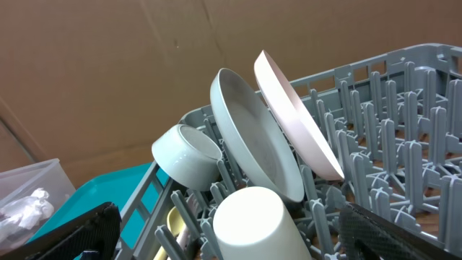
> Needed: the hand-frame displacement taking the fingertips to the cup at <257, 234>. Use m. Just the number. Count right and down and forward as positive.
[0.019, 0.057, 0.040]
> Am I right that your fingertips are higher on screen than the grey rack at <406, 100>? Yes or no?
no
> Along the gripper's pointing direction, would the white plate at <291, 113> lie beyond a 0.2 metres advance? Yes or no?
no
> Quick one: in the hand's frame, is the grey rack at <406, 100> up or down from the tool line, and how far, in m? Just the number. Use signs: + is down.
0.022
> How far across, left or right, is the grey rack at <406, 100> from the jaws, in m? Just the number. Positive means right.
0.233
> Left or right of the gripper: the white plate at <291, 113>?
right
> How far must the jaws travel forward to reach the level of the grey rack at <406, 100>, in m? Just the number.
0.223
